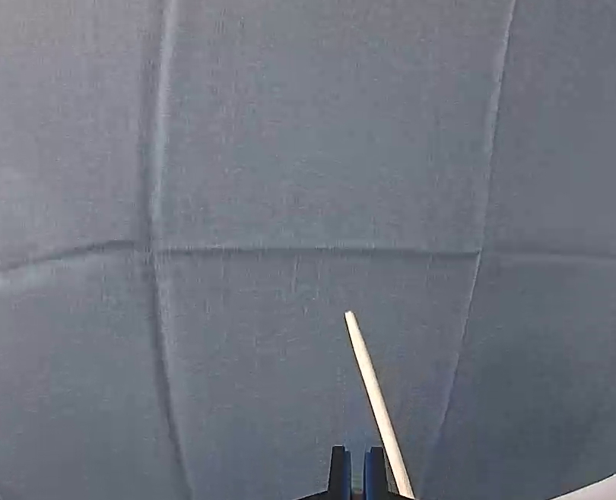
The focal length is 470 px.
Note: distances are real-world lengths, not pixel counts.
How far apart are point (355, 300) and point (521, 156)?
0.150 metres

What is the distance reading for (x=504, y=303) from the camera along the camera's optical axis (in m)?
0.321

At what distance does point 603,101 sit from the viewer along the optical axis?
0.966 feet

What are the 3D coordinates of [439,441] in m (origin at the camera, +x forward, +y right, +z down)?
(0.347, 0.107, 0.154)

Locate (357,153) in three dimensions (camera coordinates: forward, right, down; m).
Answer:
(0.264, 0.027, -0.056)

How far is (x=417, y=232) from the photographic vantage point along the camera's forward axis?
0.287 metres

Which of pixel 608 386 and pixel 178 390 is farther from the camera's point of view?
pixel 608 386

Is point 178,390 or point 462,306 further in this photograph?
point 462,306

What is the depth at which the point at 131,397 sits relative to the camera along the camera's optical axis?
10.54 inches

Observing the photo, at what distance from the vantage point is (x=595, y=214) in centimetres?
32.2

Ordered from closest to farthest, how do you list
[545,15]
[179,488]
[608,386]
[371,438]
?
[545,15]
[179,488]
[371,438]
[608,386]

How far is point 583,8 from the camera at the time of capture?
0.268 metres

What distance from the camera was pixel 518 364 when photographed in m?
0.343

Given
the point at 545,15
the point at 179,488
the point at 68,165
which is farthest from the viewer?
the point at 179,488

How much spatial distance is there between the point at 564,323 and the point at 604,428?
0.640 ft

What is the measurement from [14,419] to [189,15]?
265mm

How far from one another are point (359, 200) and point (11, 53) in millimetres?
218

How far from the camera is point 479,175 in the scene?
287mm

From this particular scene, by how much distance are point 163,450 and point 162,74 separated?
0.234m

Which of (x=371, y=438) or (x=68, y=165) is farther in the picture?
(x=371, y=438)

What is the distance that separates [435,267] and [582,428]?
11.32 inches

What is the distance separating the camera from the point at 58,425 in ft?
0.854

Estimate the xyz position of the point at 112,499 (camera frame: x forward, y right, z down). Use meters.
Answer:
(0.287, -0.150, 0.174)
